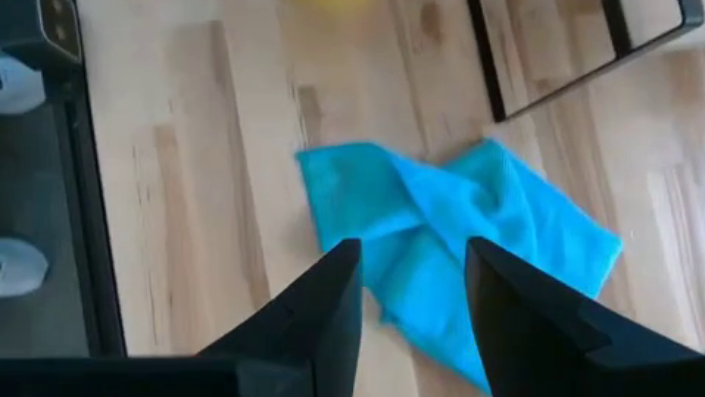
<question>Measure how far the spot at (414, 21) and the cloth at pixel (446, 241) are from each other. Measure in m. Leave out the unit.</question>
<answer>0.172</answer>
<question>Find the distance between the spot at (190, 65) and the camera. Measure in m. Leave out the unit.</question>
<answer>0.339</answer>
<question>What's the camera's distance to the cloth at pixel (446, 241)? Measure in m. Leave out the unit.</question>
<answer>0.333</answer>
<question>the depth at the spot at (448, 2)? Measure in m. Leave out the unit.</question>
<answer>0.368</answer>
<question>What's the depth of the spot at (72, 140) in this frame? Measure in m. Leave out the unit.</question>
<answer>0.330</answer>
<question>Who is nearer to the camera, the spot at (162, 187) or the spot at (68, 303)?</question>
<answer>spot at (162, 187)</answer>
